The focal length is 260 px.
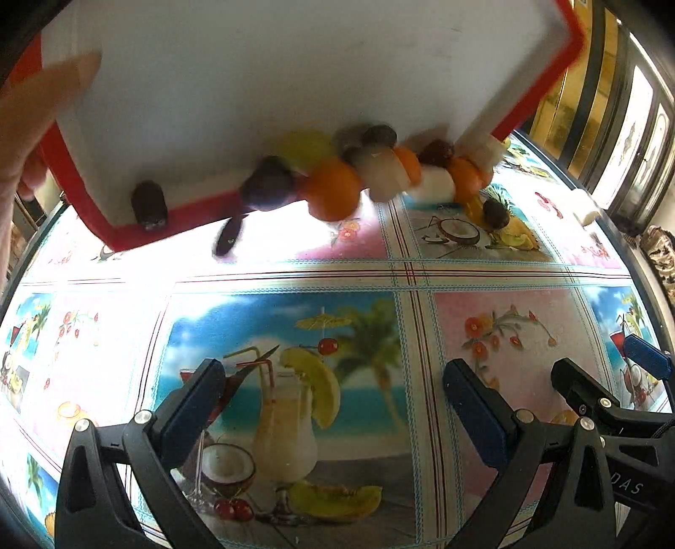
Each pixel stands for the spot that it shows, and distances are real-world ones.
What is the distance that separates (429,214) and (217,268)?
152 mm

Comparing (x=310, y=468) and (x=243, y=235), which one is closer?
(x=310, y=468)

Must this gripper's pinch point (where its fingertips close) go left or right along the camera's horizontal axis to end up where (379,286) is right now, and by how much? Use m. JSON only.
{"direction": "right", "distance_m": 0.025}

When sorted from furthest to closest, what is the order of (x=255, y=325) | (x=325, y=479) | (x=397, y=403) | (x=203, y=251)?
(x=203, y=251) > (x=255, y=325) > (x=397, y=403) > (x=325, y=479)

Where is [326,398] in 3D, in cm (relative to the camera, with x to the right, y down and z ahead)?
(-0.3, 4.9, 10.6)

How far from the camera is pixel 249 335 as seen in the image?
0.123 meters

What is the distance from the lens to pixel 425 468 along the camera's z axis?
84mm

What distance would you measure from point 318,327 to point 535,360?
0.124 metres

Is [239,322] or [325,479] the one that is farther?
[239,322]

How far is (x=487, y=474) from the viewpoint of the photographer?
7.8cm

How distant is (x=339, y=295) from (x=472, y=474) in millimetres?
112

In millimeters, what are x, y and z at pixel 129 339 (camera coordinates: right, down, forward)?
(-123, 32, 117)

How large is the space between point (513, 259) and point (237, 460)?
0.668 ft

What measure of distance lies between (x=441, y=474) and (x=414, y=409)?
3.4 centimetres

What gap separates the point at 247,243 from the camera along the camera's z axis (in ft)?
0.527

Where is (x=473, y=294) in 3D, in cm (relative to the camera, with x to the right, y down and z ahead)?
(8.2, 0.5, 13.8)

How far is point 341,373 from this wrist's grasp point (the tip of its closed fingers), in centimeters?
1.9

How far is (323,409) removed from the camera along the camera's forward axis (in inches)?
4.05

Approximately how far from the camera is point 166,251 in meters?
0.158

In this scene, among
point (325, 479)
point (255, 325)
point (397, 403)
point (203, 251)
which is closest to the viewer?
point (325, 479)

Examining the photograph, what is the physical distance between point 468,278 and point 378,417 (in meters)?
0.098

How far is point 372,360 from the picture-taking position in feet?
0.381

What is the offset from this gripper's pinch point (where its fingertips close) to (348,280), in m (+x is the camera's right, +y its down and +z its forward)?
(0.008, -0.038, 0.012)

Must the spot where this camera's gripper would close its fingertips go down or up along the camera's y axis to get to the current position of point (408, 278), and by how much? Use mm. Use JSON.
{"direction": "up", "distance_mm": 39}

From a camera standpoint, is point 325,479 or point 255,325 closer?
point 325,479

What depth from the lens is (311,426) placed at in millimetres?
98

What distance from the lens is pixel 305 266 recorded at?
14.9 centimetres
